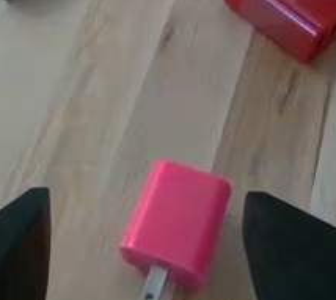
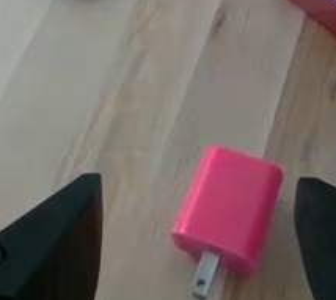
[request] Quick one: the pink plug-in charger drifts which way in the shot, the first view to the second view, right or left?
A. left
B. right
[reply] B
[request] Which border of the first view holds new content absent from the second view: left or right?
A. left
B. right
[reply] B
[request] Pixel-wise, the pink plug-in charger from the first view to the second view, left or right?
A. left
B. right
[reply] B
